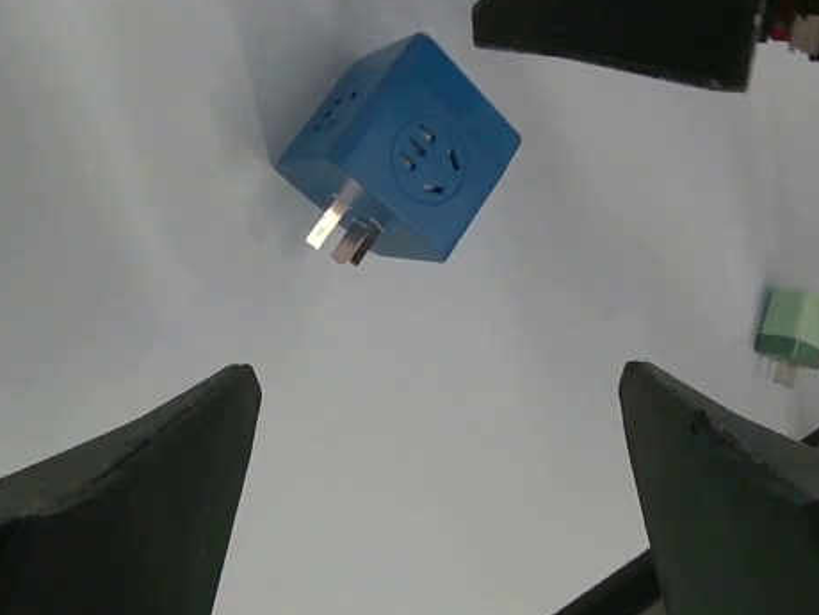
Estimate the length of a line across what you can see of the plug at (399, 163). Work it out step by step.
Physical size ~ 7.5 cm
Endpoints: (320, 104), (472, 218)
Apparent size = sqrt((472 - 320)**2 + (218 - 104)**2) = 190 px
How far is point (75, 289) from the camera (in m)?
0.240
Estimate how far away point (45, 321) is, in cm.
23.6
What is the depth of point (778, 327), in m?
0.448
